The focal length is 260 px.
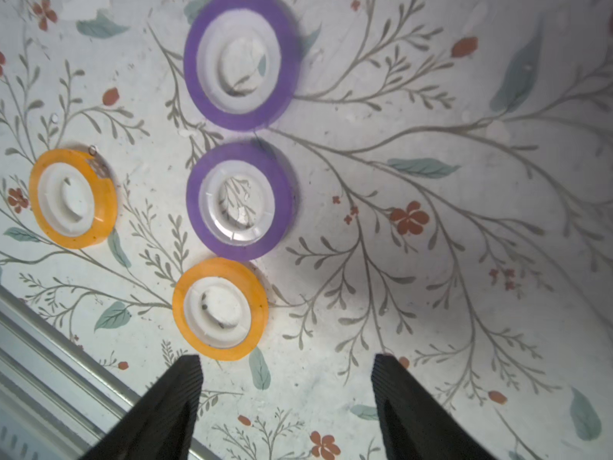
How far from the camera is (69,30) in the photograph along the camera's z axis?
0.127 metres

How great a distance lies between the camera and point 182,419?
8.4 cm

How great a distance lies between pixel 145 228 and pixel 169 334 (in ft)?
0.211

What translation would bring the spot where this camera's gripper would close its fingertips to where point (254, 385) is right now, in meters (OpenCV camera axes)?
(-0.025, 0.039, 0.059)

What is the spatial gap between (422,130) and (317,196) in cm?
5.3

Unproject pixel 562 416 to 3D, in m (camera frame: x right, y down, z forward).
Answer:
(0.120, 0.082, 0.134)

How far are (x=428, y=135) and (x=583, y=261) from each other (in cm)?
8.2

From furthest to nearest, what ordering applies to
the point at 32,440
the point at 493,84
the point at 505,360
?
the point at 32,440
the point at 505,360
the point at 493,84

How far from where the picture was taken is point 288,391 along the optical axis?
0.152 meters

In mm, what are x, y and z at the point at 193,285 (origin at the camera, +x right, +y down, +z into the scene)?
(-63, 29, 139)

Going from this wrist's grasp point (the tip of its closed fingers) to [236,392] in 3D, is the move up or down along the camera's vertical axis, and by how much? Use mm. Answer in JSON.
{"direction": "down", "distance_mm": 45}

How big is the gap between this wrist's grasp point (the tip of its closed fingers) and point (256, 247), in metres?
0.055

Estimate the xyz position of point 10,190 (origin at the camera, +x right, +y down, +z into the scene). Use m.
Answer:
(-0.194, -0.024, 0.152)

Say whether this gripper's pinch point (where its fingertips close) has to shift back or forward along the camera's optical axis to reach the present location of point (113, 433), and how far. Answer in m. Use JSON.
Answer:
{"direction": "back", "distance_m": 0.037}

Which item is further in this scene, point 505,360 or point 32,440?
point 32,440

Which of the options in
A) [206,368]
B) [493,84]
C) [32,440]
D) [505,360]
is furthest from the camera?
[32,440]

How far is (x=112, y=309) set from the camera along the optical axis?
15.8 centimetres

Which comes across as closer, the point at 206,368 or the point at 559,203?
the point at 559,203

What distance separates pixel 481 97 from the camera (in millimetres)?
112

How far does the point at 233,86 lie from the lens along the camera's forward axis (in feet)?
0.401

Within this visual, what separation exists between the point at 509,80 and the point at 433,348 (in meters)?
0.115

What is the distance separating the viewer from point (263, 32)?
0.112 m

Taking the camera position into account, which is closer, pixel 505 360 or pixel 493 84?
pixel 493 84

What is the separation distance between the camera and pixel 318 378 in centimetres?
14.8

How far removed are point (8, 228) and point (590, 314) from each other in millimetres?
329

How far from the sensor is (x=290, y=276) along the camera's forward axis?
13.8 cm

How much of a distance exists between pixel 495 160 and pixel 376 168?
0.048m
